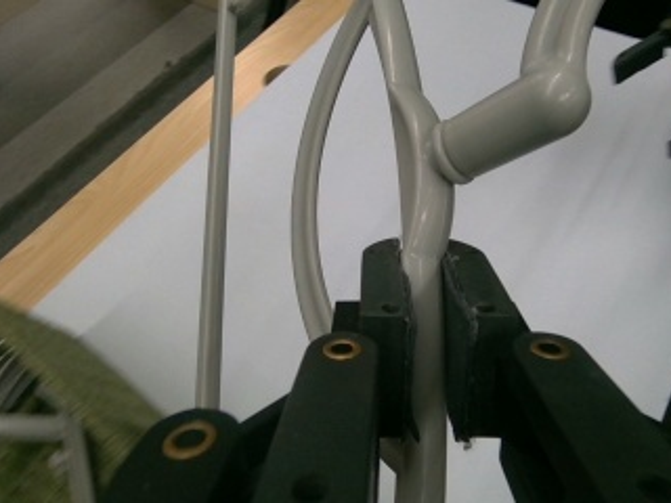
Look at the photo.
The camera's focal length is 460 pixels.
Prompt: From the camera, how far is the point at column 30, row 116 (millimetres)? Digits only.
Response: 1513

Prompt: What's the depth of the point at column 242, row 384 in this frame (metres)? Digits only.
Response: 0.375

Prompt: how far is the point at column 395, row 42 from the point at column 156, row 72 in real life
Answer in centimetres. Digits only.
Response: 163.2

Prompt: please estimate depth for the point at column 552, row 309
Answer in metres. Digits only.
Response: 0.365

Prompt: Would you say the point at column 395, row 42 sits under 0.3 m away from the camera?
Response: yep

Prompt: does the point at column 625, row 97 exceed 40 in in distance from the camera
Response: nope

